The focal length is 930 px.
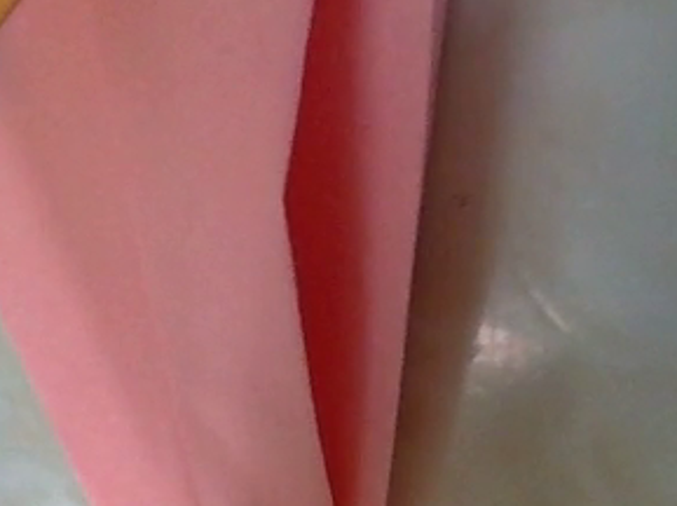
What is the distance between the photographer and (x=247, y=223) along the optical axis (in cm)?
7.4

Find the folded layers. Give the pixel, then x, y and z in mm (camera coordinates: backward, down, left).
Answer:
(256,310), at (-76, 5, 7)

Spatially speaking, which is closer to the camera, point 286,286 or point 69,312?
point 286,286

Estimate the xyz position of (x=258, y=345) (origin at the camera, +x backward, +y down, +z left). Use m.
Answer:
(-0.077, 0.008, 0.007)

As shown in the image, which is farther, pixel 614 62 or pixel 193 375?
pixel 193 375

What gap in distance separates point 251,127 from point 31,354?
1.96 inches

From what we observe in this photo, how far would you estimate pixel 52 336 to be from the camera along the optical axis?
0.101 m

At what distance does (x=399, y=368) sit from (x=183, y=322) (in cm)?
2.2

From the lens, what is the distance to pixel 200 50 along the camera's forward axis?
73mm

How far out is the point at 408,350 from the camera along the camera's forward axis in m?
0.071

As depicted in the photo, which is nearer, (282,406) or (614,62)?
(614,62)

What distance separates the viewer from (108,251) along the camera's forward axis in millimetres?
90

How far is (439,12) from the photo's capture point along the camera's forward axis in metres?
0.062

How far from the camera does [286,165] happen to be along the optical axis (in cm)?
7.1

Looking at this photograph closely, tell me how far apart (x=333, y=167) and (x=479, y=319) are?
0.015 meters

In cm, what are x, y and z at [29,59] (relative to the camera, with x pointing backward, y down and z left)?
(-9.0, -1.9, 3.1)

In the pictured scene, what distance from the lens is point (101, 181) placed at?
0.087 m
